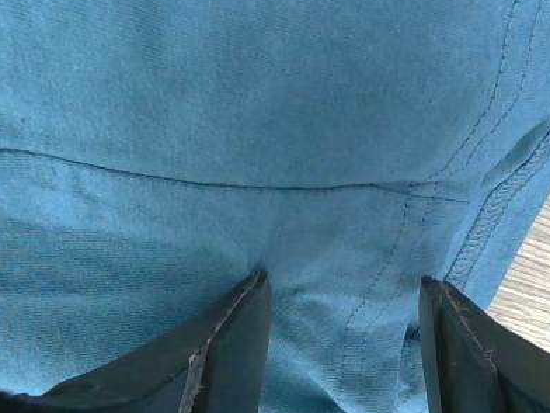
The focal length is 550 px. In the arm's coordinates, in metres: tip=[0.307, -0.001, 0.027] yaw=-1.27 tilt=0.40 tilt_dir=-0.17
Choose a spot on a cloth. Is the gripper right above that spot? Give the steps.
Cloth: pixel (176, 92)
Where the gripper would land: (343, 281)
Gap right in the image ≈ -0.035 m
Gap up in the image ≈ 0.060 m
Image right, in the arm's axes = (cos(yaw), sin(yaw)) = (cos(-1.27), sin(-1.27)) = (0.296, -0.955)
Image up, in the arm's axes = (-sin(yaw), cos(yaw)) = (0.955, 0.296)
Move = gap right × image right + gap up × image up = -0.035 × (0.296, -0.955) + 0.060 × (0.955, 0.296) = (0.047, 0.051) m
New position = tip + move = (0.307, -0.001) + (0.047, 0.051) = (0.354, 0.050) m
Length of the move = √(0.047² + 0.051²) = 0.069 m
Lined up (within 0.02 m)? 0.069 ≥ 0.02, so no
